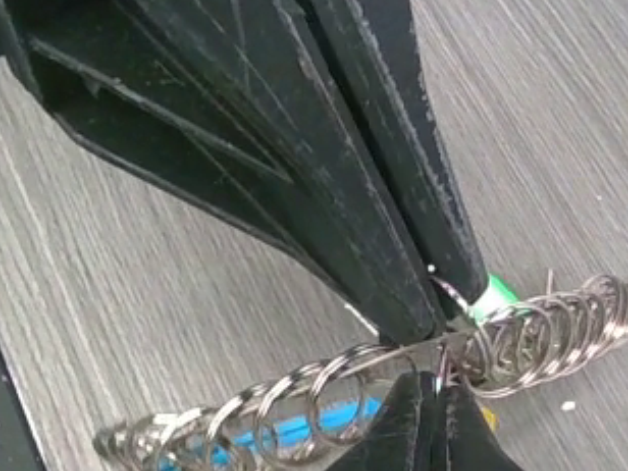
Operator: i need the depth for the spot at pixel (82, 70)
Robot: 13.7 centimetres
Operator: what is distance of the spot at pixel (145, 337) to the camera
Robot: 32.6 centimetres
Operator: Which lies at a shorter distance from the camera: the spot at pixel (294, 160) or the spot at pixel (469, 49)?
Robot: The spot at pixel (294, 160)
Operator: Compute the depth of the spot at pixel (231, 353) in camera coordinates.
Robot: 32.1 centimetres
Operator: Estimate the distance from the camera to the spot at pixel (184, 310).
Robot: 32.9 centimetres
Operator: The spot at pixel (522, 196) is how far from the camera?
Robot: 34.3 centimetres
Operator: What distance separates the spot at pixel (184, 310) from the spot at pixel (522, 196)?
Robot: 15.0 centimetres
